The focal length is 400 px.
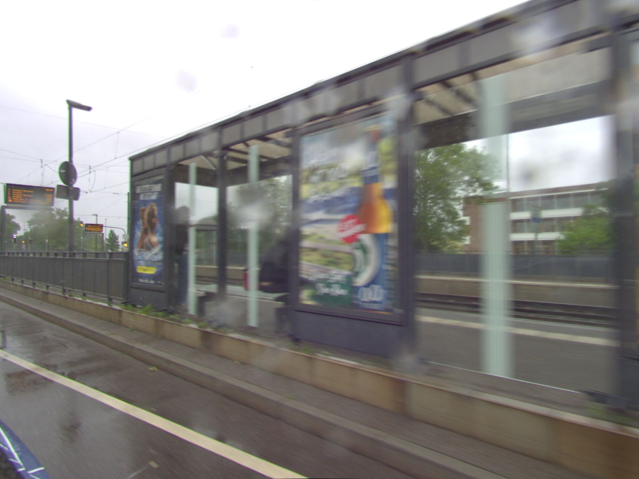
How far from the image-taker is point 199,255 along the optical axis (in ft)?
18.2

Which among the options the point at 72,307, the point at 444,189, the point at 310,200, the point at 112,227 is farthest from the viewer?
the point at 112,227

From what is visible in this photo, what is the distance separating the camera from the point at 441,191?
27.4 m

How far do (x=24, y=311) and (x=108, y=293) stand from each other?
3721 mm

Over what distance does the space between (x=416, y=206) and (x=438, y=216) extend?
17.1 ft

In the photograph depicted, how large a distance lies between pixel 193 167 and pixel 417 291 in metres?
9.43

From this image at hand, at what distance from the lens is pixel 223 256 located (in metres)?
5.02

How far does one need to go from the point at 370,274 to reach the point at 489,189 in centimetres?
118

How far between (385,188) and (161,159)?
4.15m

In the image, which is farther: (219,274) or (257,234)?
(219,274)

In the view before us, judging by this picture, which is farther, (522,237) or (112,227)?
(112,227)

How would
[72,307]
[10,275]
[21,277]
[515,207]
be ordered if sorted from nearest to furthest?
[515,207], [72,307], [21,277], [10,275]

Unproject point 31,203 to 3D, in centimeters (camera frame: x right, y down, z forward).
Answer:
(-1164, -143, 1610)

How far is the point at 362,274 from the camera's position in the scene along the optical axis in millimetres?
3588

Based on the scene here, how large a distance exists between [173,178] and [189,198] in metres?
0.55

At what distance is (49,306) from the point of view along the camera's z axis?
31.1 ft

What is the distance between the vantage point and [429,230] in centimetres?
3119

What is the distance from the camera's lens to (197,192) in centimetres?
556

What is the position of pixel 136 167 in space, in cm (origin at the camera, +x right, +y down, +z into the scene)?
(-313, -121, 681)

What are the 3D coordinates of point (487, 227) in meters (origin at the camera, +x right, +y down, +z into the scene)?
(1.19, -0.08, 2.83)

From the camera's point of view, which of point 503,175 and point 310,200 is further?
point 310,200

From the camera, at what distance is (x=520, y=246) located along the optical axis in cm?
270

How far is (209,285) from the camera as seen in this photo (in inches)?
236
